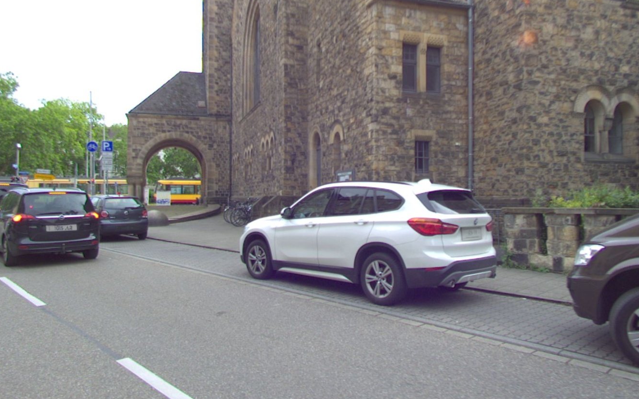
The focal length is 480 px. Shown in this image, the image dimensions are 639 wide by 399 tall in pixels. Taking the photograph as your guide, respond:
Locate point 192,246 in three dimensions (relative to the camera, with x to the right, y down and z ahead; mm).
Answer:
(-3610, 1308, 13728)

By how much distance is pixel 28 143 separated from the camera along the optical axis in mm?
74768

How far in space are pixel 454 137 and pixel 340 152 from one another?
12.2 feet

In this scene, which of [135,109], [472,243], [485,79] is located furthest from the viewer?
[135,109]

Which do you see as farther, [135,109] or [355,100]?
[135,109]

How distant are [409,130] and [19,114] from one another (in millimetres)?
79493

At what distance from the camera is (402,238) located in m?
5.89

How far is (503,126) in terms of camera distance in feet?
42.8

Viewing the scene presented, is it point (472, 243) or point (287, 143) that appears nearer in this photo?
point (472, 243)

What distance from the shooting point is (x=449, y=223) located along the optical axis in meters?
5.77

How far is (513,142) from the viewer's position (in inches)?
495

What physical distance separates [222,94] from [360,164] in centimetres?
2268

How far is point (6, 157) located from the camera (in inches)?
2979

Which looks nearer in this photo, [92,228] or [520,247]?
[520,247]

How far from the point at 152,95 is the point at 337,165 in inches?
890

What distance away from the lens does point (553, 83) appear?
12.5 meters

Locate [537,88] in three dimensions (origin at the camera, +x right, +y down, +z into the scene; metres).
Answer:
(5.60, -2.76, 12.28)

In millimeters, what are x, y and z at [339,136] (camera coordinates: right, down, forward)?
(712, -2134, 16646)

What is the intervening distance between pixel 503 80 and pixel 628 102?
362 centimetres

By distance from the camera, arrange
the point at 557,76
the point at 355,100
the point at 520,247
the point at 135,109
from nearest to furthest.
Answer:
1. the point at 520,247
2. the point at 557,76
3. the point at 355,100
4. the point at 135,109

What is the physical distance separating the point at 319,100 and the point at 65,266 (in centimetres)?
1093

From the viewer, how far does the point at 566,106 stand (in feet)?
41.4

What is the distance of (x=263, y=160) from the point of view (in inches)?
943
